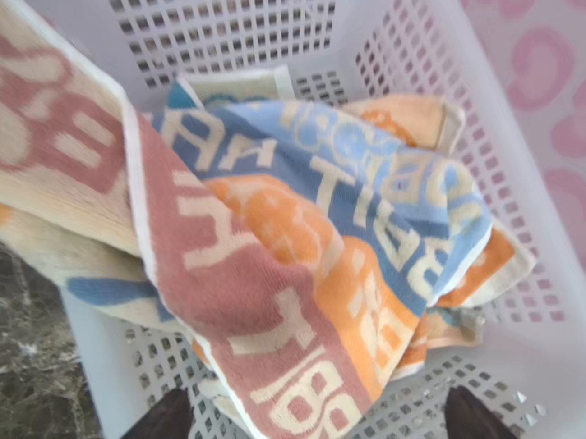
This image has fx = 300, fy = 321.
Q: The gripper tips — how far from the white basket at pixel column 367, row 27 (inches)? Reply in plain English.
A: Close to 10.9 inches.
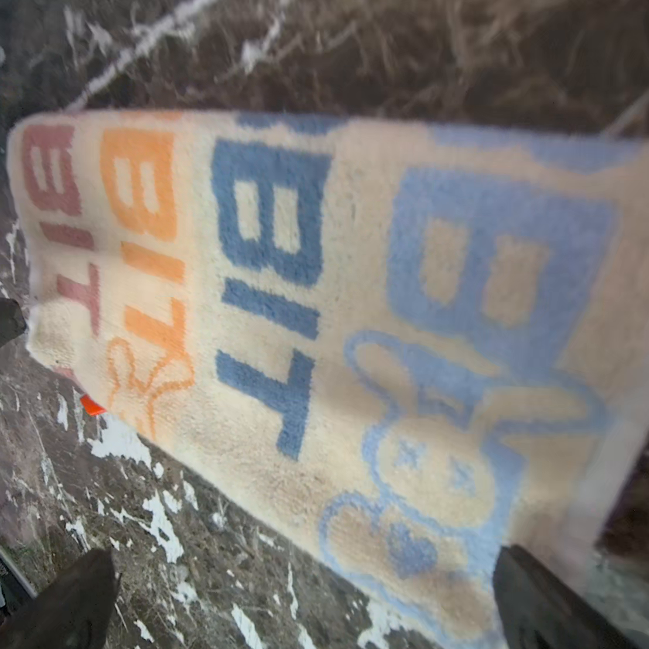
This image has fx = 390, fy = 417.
Q: The gripper tips — how far from the towel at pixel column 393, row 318 (inches)? Reply in plain English.
A: Close to 2.5 inches.
